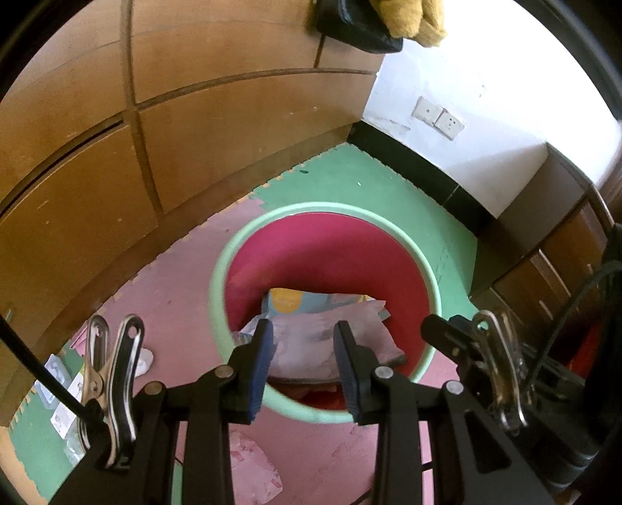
Order the spot at pixel (120, 168) and the spot at pixel (425, 173) by distance to the camera: which is closest?
A: the spot at pixel (425, 173) B: the spot at pixel (120, 168)
B
Depth estimate for the pink wrapper at (253, 466), please.
A: 27.0 cm B: 50.4 cm
A
Need depth of the pale pink packet at (311, 342) from the camera.
A: 27.8 cm B: 18.6 cm C: 8.3 cm D: 12.5 cm
A
